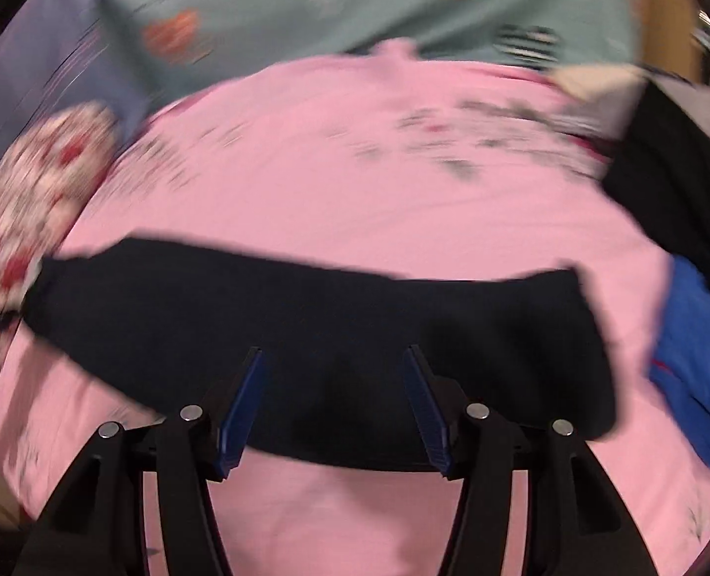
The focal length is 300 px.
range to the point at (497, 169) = 29cm.
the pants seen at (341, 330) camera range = 20cm.
